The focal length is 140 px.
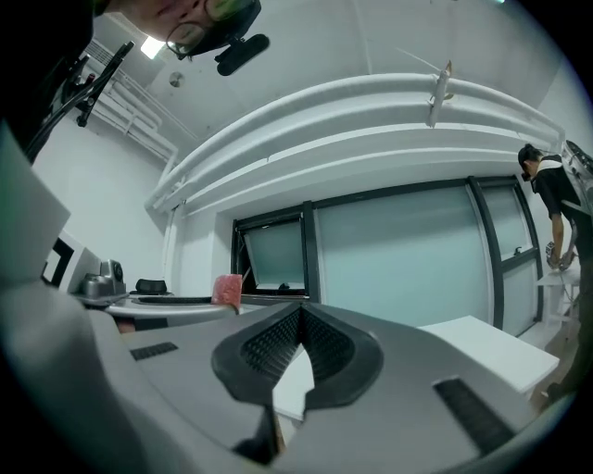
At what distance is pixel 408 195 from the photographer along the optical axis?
3.390 ft

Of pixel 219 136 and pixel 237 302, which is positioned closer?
pixel 237 302

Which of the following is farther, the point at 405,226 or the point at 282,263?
the point at 282,263

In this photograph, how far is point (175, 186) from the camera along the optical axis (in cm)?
130.4

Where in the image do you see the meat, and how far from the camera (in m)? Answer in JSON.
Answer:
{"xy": [228, 289], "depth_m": 0.113}

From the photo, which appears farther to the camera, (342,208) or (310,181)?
(342,208)

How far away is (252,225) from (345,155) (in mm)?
1133

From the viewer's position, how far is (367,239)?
3.611ft

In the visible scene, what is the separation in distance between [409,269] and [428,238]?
0.313 m

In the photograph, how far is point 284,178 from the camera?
1147 mm

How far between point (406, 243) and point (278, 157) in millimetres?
1245

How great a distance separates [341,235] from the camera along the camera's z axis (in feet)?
3.907

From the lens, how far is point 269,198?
120.0 centimetres

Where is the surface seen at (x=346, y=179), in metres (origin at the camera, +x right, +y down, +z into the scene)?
(0.364, -0.421, 0.975)

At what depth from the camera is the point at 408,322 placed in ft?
2.692

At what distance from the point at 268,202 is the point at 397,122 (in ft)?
3.878

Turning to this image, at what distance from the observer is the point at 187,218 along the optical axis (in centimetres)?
165.4

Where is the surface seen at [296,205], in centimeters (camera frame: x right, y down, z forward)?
(-1.3, -29.7, 134.8)
